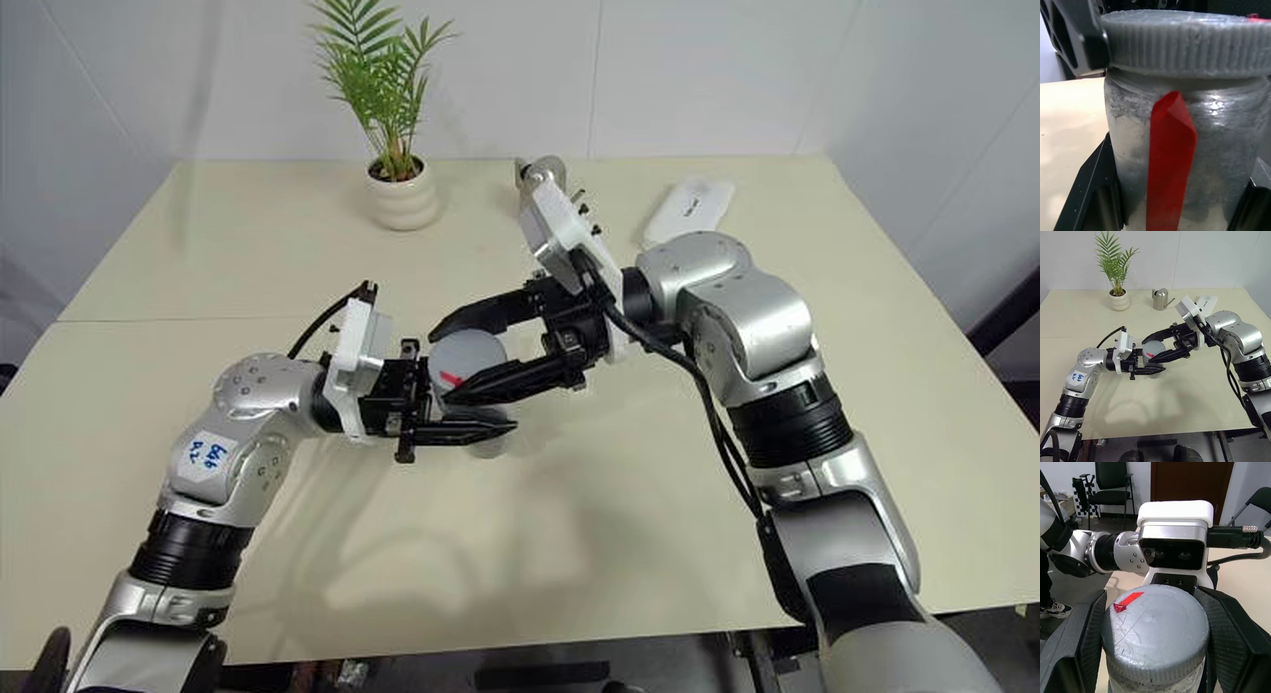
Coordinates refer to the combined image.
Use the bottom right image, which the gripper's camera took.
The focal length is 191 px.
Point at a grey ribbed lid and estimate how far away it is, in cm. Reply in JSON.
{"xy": [1154, 625], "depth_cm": 7.6}
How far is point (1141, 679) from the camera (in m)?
0.065
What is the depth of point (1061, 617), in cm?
121.0
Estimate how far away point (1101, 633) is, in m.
0.079
